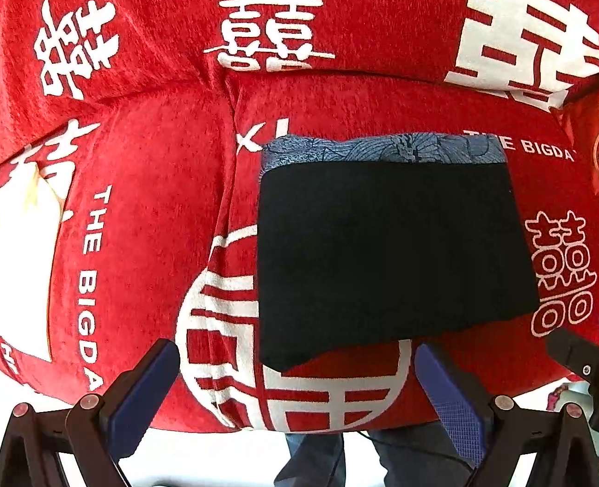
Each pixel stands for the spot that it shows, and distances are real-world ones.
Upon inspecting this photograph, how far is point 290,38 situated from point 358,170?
0.239 metres

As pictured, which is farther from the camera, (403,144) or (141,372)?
(403,144)

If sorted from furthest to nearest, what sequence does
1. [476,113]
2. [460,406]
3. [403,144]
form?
1. [476,113]
2. [403,144]
3. [460,406]

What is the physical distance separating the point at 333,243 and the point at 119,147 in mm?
371

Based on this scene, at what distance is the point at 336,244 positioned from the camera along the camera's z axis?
229 millimetres

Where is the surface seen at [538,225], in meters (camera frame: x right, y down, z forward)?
(0.327, -0.028, 0.288)

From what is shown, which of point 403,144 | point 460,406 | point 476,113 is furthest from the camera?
point 476,113

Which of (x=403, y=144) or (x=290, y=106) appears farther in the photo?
(x=290, y=106)

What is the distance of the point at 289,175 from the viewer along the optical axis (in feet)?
0.803

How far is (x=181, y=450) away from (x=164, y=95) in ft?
3.262

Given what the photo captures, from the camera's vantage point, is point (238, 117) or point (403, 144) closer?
point (403, 144)

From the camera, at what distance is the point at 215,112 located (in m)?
0.399

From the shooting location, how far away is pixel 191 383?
0.284 m

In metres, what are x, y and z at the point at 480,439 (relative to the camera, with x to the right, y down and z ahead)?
(0.051, 0.054, 0.053)

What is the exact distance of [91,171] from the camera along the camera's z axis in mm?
350

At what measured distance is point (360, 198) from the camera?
9.32 inches

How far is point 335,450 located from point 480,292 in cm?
44.0

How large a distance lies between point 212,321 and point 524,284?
0.329m

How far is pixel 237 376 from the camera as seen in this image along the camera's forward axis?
28.8cm

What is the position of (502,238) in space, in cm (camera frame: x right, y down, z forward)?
(19.2, -0.6, 22.1)

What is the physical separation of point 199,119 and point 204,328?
302 mm

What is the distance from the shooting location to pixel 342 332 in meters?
0.213

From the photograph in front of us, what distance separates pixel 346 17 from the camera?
28.5 cm
